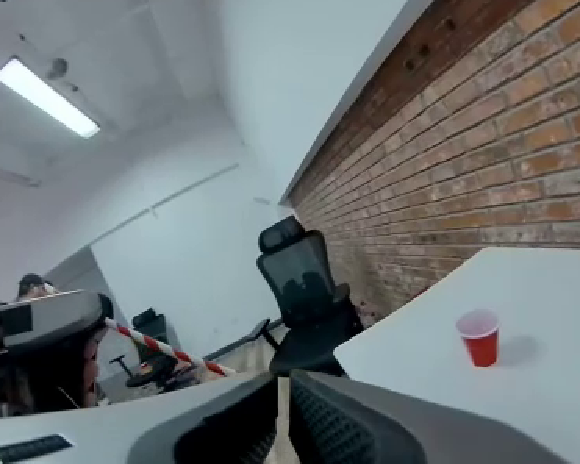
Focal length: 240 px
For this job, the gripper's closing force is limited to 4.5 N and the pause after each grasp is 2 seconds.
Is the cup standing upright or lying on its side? The cup is standing upright.
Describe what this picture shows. A tilted view from a gripper shows a red cup on a white table, a black office chair, a brick wall, white walls and a lit ceiling light.
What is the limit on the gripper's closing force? The gripper's closing force is limited to 4.5 N.
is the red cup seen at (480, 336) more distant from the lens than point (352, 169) no
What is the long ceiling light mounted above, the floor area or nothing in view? Above the floor area
